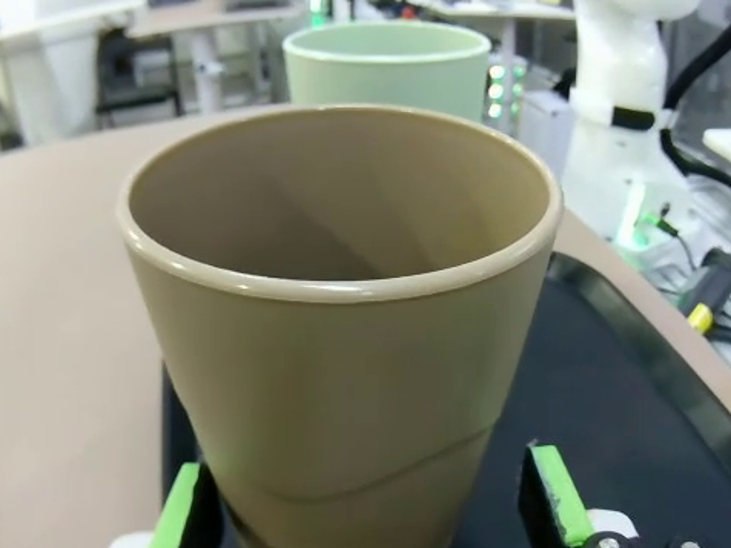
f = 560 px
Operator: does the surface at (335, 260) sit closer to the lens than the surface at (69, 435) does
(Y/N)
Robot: Y
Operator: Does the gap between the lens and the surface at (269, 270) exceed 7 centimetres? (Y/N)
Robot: Y
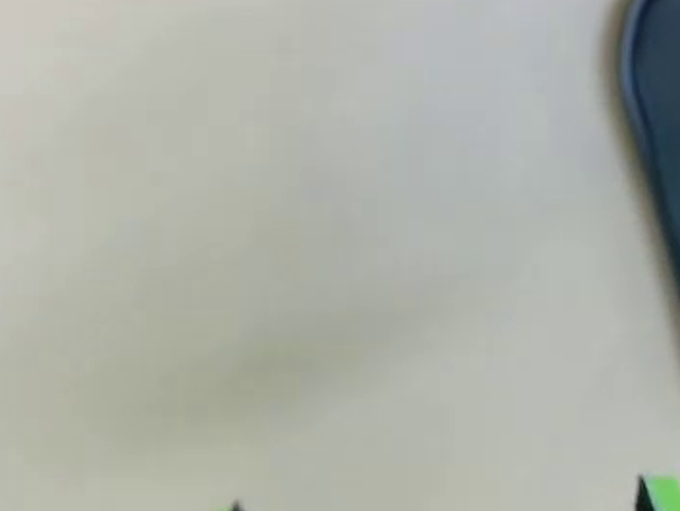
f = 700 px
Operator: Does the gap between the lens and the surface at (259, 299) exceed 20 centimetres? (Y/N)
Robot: Y
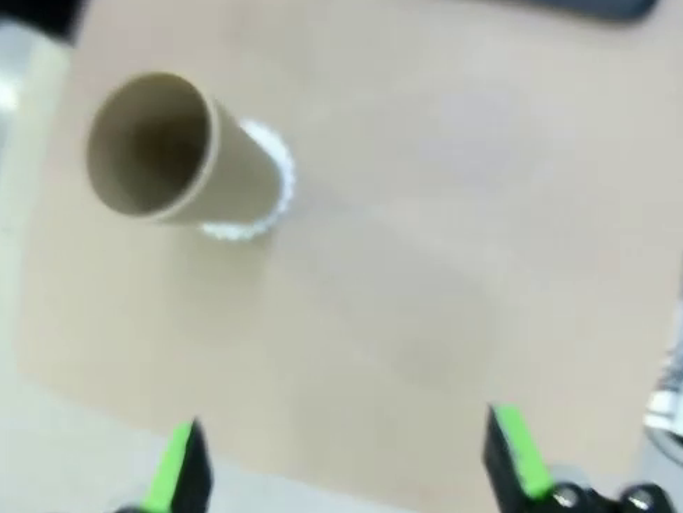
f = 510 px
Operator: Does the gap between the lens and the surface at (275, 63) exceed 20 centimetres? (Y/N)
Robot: Y
